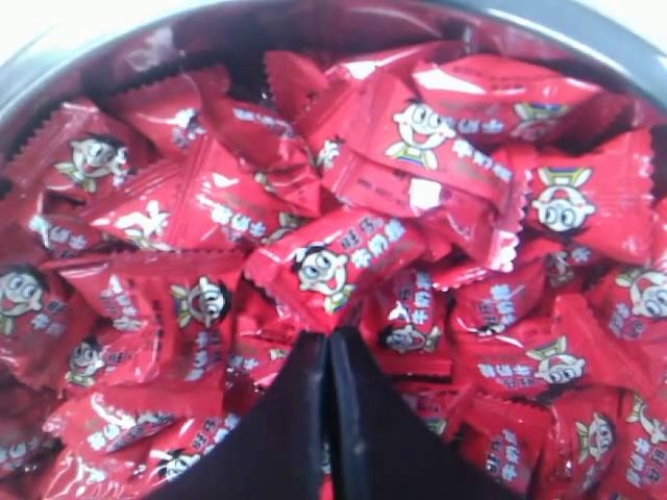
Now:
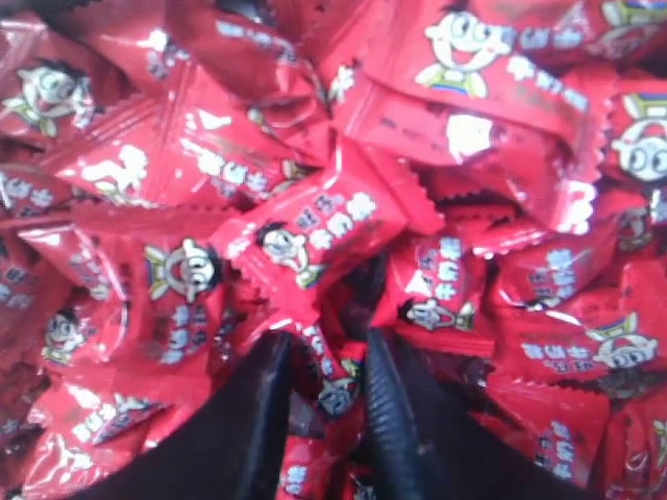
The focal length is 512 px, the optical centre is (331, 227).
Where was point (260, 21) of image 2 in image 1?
[262, 105]
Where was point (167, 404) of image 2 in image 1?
[178, 418]
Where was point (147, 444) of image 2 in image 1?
[153, 454]
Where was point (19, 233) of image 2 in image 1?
[60, 272]
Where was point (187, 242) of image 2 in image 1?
[202, 279]
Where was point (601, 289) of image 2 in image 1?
[540, 316]
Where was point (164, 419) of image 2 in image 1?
[171, 432]
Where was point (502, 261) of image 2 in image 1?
[456, 294]
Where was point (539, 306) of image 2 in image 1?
[489, 332]
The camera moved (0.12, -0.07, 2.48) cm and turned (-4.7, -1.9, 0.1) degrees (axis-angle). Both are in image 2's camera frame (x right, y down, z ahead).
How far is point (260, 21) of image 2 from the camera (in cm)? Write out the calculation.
Match in image 1: (262, 105)
Lens distortion: small
Without the rotation = (262, 105) rotated by (4.7, 1.9, -0.1) degrees = (278, 60)
Shift in y = 60 - 21 = 39 px
Pixels from centre = 60 - 227 = -167 px
Depth = (focal length · move down - pixels from centre · move ahead) / shift = (512 · (-0.07) - (-167) · 2.48) / 39 = (-35.84 - (-414.16)) / 39 = 378.32 / 39 = 9.7 cm
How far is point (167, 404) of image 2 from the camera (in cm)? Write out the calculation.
Match in image 1: (178, 418)
Lens distortion: small
Without the rotation = (178, 418) rotated by (4.7, 1.9, -0.1) degrees = (200, 370)
Shift in y = 370 - 404 = -34 px
Pixels from centre = 370 - 227 = 143 px
Depth = (focal length · move down - pixels from centre · move ahead) / shift = (512 · (-0.07) - 143 · 2.48) / (-34) = (-35.84 - 354.64) / (-34) = -390.48 / (-34) = 11.5 cm
